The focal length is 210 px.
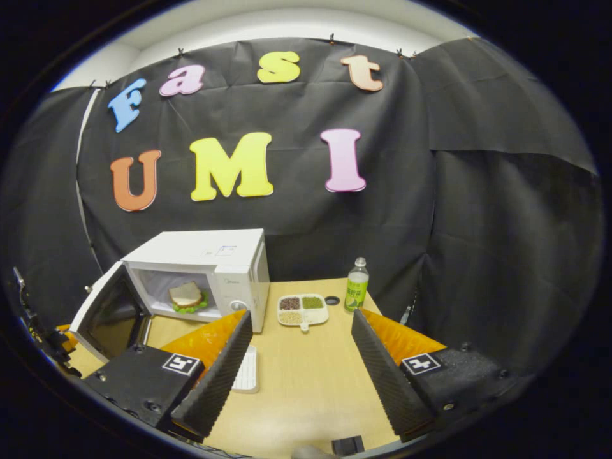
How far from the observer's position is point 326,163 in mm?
807

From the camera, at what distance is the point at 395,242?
0.908 metres

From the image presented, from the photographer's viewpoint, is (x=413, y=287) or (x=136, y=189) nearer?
(x=136, y=189)

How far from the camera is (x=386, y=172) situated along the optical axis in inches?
32.29

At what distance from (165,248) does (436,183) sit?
3.788ft

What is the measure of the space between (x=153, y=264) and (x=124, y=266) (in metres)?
0.116

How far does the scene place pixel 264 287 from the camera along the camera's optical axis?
0.621 meters

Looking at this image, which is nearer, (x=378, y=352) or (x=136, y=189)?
(x=378, y=352)

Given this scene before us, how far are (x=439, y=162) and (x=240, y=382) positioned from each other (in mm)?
1166

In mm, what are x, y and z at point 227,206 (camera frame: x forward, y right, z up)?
(824, -334, 112)

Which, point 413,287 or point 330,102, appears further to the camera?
point 413,287

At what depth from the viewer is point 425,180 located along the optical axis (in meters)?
0.820

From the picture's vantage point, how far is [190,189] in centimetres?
76.3

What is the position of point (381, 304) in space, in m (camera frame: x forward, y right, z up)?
(1.032, 0.436, -0.479)

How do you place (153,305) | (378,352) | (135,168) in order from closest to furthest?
(378,352)
(153,305)
(135,168)

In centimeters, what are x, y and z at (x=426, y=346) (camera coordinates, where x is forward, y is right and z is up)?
(7.9, 6.8, -7.1)

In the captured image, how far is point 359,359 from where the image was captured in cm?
39.8

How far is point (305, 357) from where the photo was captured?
1.378 feet

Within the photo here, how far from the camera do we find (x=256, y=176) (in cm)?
81.0

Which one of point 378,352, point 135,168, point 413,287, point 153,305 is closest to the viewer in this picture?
point 378,352

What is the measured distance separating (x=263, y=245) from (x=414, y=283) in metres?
0.870

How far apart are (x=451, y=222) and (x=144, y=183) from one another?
143.2cm

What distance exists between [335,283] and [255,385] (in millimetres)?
553
